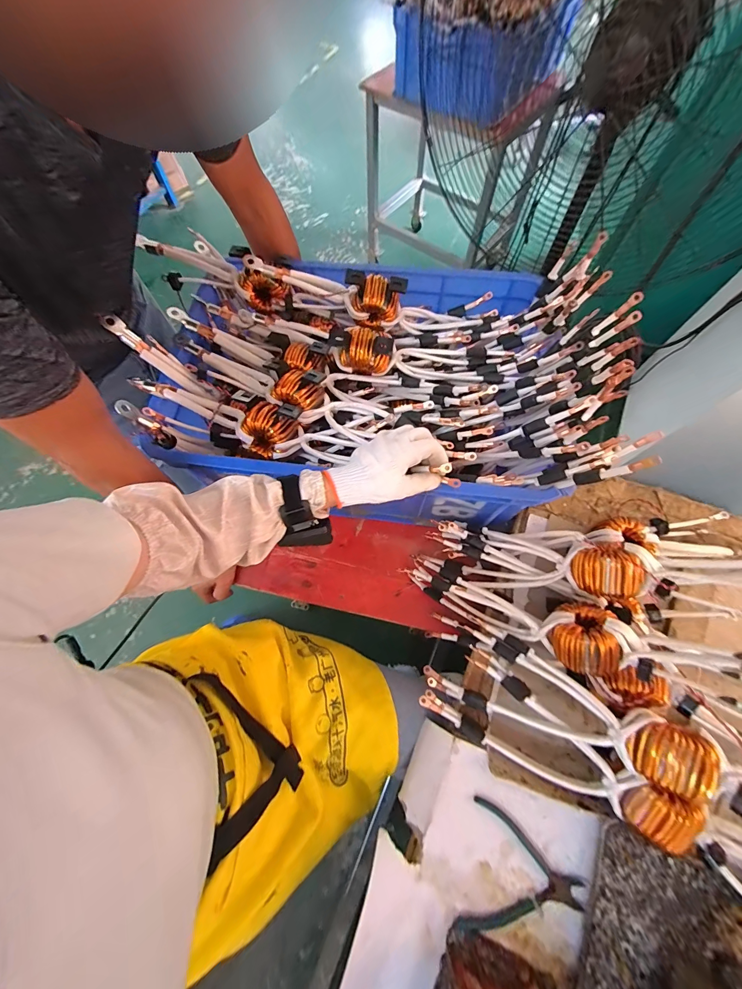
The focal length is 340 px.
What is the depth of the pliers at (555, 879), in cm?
40.2
